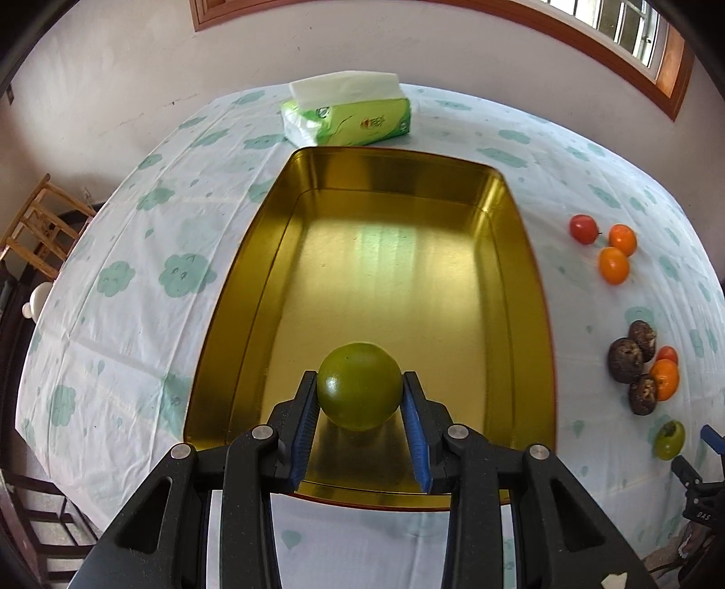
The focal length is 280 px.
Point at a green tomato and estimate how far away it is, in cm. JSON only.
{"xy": [358, 379], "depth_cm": 10.2}
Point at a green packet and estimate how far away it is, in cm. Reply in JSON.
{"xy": [353, 123], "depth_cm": 25.0}
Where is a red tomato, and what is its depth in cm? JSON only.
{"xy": [582, 228], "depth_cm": 20.6}
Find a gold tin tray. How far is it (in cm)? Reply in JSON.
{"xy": [406, 252], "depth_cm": 20.8}
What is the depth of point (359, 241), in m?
0.21
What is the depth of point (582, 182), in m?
0.28
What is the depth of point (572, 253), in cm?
21.4
